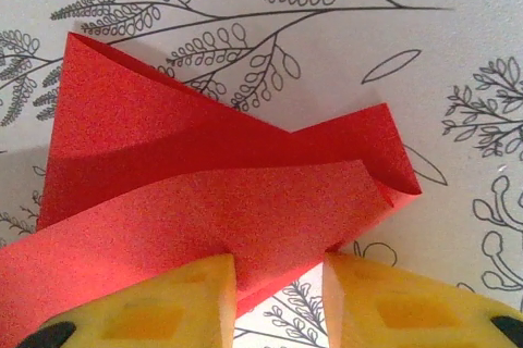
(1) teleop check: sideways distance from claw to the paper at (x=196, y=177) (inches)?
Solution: left by 0.7 in
